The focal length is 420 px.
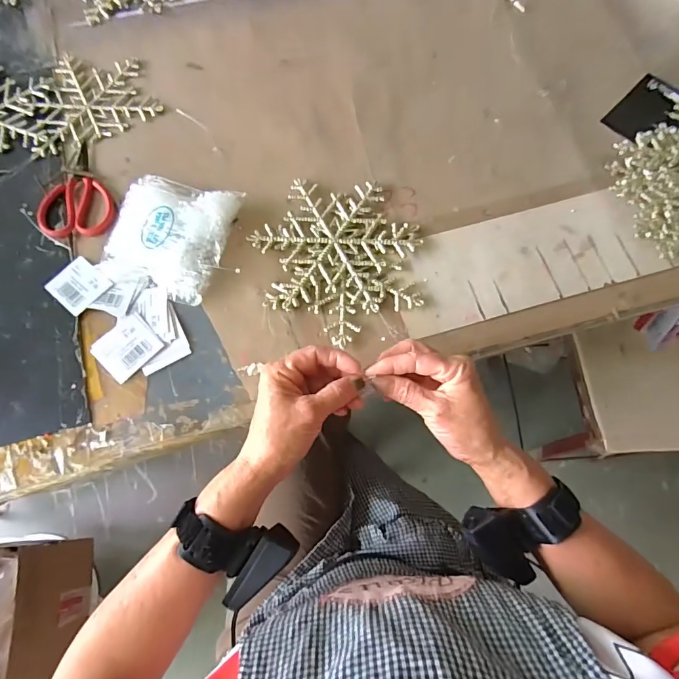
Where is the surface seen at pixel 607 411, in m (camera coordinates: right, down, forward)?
(0.417, 0.113, 0.669)

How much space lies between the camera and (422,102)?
0.57m

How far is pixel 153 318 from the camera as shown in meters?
0.45

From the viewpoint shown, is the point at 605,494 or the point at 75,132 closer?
the point at 75,132

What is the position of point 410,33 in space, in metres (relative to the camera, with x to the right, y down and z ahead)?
(0.094, -0.412, 0.608)

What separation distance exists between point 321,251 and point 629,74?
463mm

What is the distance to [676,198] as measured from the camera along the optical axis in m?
0.47

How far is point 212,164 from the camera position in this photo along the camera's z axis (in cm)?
52.7

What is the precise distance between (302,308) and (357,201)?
5.75 inches

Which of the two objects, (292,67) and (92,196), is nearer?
(92,196)

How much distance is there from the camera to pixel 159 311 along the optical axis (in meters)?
0.45

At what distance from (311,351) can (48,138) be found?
473mm

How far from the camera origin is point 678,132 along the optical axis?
500 millimetres

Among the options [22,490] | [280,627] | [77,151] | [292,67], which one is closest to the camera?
[280,627]

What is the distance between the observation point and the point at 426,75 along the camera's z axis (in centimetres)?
59.0

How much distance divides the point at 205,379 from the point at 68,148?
35.9cm

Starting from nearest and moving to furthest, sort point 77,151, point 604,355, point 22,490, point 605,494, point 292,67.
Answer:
point 22,490 < point 77,151 < point 292,67 < point 604,355 < point 605,494

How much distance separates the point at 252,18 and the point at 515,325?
22.09 inches

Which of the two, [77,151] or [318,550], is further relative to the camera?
[77,151]

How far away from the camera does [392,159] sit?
53.0cm

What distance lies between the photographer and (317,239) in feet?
1.58

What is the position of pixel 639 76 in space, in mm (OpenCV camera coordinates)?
(374, -327, 568)

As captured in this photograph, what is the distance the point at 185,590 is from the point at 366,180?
0.45 m
